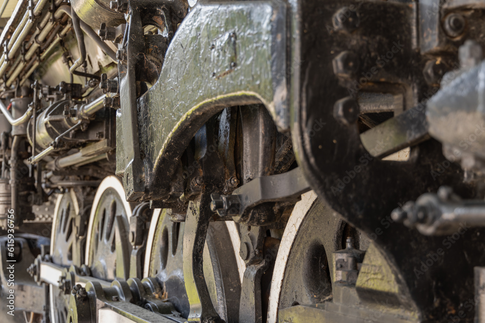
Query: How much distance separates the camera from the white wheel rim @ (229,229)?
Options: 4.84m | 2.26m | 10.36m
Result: 4.84m
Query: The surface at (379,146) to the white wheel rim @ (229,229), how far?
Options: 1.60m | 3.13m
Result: 1.60m
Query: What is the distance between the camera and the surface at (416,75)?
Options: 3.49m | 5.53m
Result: 3.49m
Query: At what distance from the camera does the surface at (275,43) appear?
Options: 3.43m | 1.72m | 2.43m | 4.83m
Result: 3.43m
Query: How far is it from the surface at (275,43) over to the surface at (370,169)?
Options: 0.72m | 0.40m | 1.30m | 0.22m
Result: 0.72m
